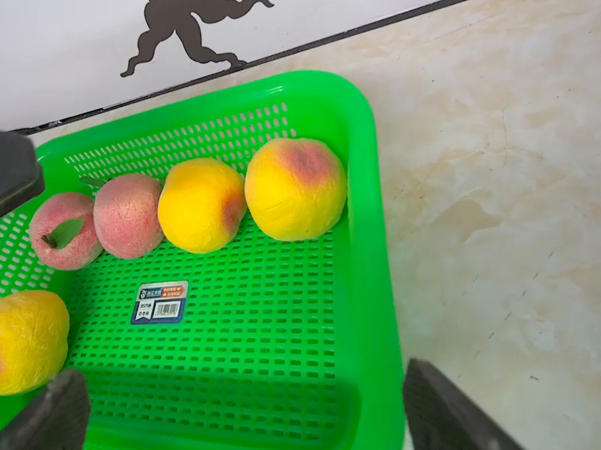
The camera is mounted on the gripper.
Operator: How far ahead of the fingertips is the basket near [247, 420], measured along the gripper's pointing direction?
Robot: 4.1 inches
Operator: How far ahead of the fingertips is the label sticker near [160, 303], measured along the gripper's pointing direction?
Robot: 7.7 inches
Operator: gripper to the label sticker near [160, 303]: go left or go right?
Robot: Left
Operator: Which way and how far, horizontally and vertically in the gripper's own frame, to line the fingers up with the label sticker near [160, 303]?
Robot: Left by 3.1 inches; down by 6.6 inches
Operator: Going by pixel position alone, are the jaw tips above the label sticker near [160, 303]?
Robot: No
